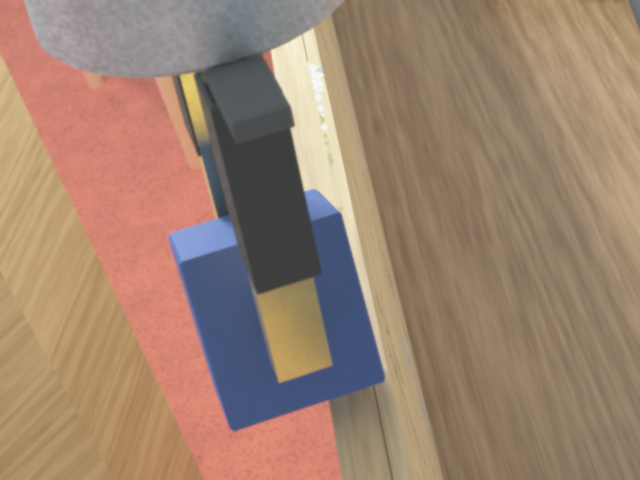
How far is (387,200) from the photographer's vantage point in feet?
2.820

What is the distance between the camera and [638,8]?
0.830 meters

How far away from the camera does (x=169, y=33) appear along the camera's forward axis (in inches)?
12.01

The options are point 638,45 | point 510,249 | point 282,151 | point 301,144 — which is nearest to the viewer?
point 282,151

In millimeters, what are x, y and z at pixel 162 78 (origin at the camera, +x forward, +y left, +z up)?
(2100, 243, 249)

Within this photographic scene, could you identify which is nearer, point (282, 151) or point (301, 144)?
point (282, 151)

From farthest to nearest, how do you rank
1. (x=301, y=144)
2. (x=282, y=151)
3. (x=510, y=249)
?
(x=510, y=249) → (x=301, y=144) → (x=282, y=151)

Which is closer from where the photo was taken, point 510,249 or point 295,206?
point 295,206

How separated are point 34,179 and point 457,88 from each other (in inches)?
20.81

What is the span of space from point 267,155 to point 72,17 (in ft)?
0.181

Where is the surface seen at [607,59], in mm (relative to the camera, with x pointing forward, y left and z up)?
(914, -193, 121)

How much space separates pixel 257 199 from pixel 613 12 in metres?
0.680

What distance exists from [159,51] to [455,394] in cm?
44.5

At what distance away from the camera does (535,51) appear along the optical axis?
94.2 centimetres

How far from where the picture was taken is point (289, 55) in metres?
0.581

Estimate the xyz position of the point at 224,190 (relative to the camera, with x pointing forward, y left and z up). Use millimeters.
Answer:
(343, 24, 13)

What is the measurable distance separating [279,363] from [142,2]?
4.57 inches

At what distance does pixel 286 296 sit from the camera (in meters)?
0.361

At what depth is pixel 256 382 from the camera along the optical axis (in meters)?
0.393

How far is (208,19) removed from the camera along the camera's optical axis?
30.4 cm

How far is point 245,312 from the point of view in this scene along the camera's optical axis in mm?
387

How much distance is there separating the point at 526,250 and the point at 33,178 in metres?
0.652

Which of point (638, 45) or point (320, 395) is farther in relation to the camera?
point (638, 45)
